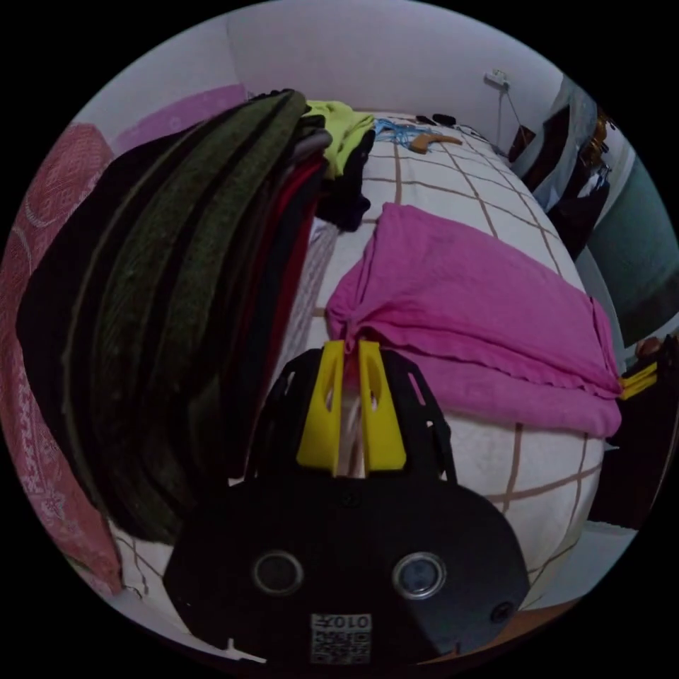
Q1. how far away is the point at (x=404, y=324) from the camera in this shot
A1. approximately 20.3 centimetres

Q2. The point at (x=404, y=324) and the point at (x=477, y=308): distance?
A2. approximately 11.3 centimetres

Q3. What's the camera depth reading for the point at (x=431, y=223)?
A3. approximately 28.4 centimetres

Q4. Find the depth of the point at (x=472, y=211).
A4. approximately 32.4 centimetres

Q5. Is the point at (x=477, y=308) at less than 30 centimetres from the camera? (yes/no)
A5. yes

